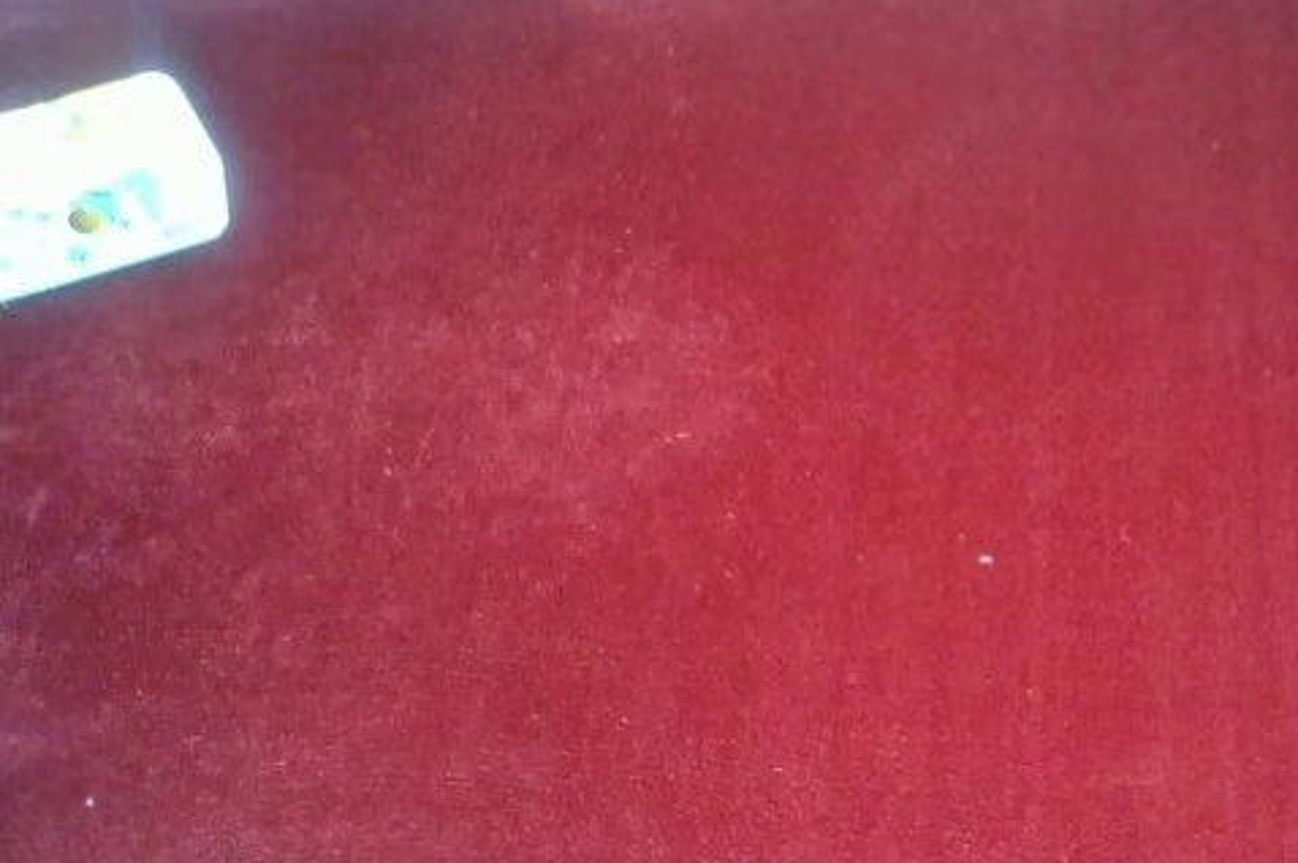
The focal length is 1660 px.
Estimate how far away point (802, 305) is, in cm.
50.2
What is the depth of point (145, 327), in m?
0.53
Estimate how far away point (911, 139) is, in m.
0.54
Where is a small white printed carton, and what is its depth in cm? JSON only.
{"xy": [107, 188], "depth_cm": 53.3}
